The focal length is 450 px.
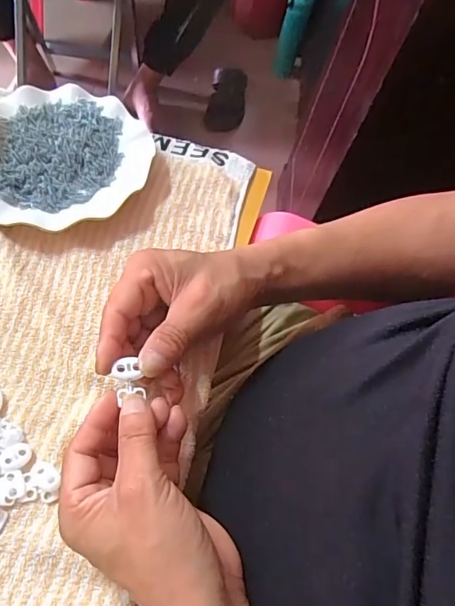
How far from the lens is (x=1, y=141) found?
41.2 cm

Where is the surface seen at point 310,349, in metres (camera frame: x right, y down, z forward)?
(0.049, 0.033, 0.313)

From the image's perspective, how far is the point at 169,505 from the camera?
0.702 ft

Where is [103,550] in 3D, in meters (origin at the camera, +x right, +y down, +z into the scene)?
(-0.066, 0.128, 0.210)

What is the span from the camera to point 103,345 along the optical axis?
273mm

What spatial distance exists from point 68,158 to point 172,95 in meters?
1.042

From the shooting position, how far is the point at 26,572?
0.796 feet

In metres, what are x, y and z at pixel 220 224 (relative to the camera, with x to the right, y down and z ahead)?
(-0.014, -0.070, 0.434)

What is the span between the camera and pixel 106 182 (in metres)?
0.419

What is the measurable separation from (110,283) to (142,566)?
0.232 meters

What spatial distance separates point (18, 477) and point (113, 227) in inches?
8.89

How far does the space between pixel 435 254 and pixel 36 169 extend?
0.348 meters

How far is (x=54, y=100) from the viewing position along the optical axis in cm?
45.1

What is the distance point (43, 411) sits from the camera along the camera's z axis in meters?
0.298

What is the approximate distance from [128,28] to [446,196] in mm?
1103

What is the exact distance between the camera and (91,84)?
1.381m

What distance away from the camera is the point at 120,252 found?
1.269 feet
